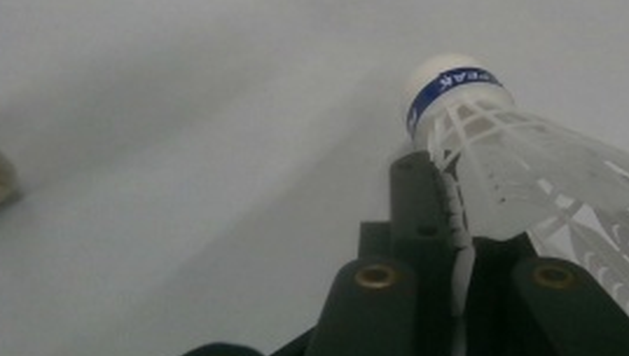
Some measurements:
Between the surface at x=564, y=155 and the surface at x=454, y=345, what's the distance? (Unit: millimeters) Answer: 39 millimeters.
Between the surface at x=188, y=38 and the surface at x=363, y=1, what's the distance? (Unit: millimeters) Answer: 64 millimeters.
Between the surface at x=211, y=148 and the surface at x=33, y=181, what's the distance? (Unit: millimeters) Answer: 41 millimeters.
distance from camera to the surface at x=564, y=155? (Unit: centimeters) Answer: 8.8 centimeters.
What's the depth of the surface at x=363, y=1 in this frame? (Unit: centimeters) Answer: 18.2 centimeters.
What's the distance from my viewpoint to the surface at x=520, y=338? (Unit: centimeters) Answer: 6.6 centimeters.
